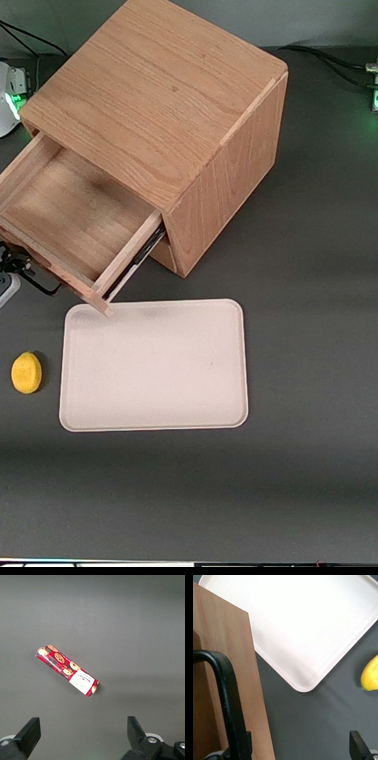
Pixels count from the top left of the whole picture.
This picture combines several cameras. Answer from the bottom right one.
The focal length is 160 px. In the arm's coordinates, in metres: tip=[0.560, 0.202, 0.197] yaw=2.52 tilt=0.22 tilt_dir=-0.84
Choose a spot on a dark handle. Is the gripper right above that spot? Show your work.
Dark handle: at (226, 698)
Going straight down, the gripper lands at: (326, 693)
Offset right in the image ≈ -0.033 m
Offset up in the image ≈ 0.044 m (measured in the arm's xy plane; from this camera angle, the point appears below the landing spot)
Image right, in the arm's axes = (cos(yaw), sin(yaw)) = (cos(2.52), sin(2.52)) = (-0.813, 0.582)
Image up, in the arm's axes = (-sin(yaw), cos(yaw)) = (-0.582, -0.813)
Move = offset right · image right + offset up · image up = -0.033 · (-0.813, 0.582) + 0.044 · (-0.582, -0.813) = (0.001, -0.055) m
Target = tip + move = (0.560, 0.202) + (0.001, -0.055) = (0.561, 0.147) m
Length of the move = √(0.001² + (-0.055)²) = 0.055 m
Lined up (within 0.02 m)? 0.055 ≥ 0.02, so no
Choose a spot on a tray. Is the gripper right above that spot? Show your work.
Tray: at (299, 626)
Going straight down, the gripper lands at: (326, 693)
Offset right in the image ≈ -0.058 m
Offset up in the image ≈ 0.152 m
Image right, in the arm's axes = (cos(yaw), sin(yaw)) = (cos(2.52), sin(2.52)) = (-0.813, 0.582)
Image up, in the arm's axes = (-sin(yaw), cos(yaw)) = (-0.582, -0.813)
Move = offset right · image right + offset up · image up = -0.058 · (-0.813, 0.582) + 0.152 · (-0.582, -0.813) = (-0.041, -0.157) m
Target = tip + move = (0.560, 0.202) + (-0.041, -0.157) = (0.519, 0.045) m
Length of the move = √((-0.041)² + (-0.157)²) = 0.162 m
Lined up (within 0.02 m)? 0.162 ≥ 0.02, so no
